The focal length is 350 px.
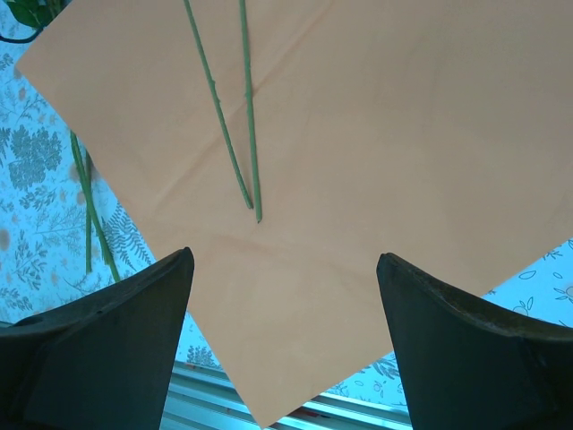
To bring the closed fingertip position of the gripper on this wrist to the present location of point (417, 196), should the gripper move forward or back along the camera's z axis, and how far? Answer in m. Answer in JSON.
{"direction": "forward", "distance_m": 0.146}

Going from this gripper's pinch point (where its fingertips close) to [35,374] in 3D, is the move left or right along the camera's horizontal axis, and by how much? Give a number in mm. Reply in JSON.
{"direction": "left", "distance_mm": 40}

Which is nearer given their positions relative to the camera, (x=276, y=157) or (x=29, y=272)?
(x=276, y=157)

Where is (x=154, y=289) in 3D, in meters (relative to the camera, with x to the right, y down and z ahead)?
(-0.041, 0.023, 0.107)

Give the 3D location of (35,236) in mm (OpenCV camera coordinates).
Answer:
(-410, 38, 565)

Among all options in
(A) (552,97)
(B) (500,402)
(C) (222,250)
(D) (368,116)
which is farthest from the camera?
(C) (222,250)

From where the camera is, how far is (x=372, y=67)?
307mm

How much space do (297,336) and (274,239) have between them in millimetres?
100

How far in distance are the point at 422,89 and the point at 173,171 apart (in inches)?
11.18

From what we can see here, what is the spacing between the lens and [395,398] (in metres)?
0.312

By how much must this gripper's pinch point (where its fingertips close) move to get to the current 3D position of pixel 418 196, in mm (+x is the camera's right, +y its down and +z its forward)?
(111, -33, 146)

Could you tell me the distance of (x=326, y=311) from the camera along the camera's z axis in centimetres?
33.8

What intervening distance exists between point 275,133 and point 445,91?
15.8 centimetres

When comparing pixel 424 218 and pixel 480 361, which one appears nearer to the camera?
pixel 480 361

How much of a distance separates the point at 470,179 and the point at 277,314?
0.725 feet

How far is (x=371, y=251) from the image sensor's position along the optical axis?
315 mm

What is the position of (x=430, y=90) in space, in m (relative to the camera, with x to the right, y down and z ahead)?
(0.116, -0.101, 0.287)

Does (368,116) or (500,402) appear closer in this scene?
(500,402)

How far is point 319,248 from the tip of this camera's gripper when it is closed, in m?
0.192

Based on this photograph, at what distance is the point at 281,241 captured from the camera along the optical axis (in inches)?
14.03

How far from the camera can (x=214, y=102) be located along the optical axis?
0.386 m

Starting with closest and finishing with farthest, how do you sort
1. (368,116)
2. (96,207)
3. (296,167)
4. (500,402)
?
(500,402), (368,116), (296,167), (96,207)

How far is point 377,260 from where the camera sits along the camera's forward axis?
0.313 m

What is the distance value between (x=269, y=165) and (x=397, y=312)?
25.6 centimetres

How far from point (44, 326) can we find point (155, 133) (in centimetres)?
39.7

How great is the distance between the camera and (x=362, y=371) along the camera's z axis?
0.324 m

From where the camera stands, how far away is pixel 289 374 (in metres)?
0.360
